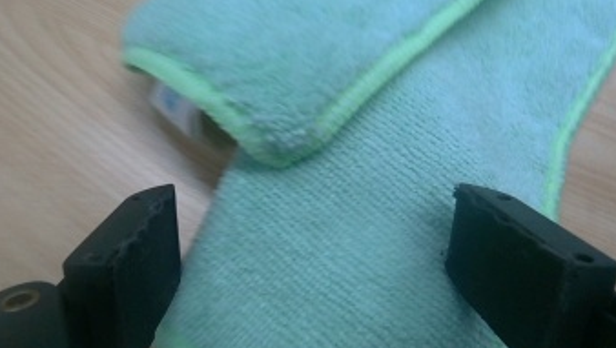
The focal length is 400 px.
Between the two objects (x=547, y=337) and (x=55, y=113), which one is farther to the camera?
(x=55, y=113)

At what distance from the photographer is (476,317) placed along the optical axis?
9.4 centimetres

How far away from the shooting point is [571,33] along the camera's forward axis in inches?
6.53

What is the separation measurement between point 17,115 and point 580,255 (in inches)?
6.80

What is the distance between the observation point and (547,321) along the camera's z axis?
6.9cm

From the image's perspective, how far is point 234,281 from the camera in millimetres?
93

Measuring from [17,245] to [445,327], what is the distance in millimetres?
128

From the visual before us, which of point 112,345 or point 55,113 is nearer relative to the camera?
point 112,345

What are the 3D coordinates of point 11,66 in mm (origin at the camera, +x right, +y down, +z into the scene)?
(-118, -43, 149)

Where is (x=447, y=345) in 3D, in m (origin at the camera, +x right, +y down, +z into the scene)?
(0.031, 0.039, 0.090)

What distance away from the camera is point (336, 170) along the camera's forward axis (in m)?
0.103

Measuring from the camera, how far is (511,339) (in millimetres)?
76

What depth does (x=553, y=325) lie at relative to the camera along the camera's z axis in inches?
2.68

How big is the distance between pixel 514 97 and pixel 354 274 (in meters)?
0.091

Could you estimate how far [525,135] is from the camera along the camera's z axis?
5.22 inches

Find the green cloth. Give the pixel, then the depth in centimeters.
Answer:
[369, 241], 9.8 centimeters

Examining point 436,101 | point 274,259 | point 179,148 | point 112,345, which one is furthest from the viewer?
point 179,148

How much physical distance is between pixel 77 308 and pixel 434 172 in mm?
86
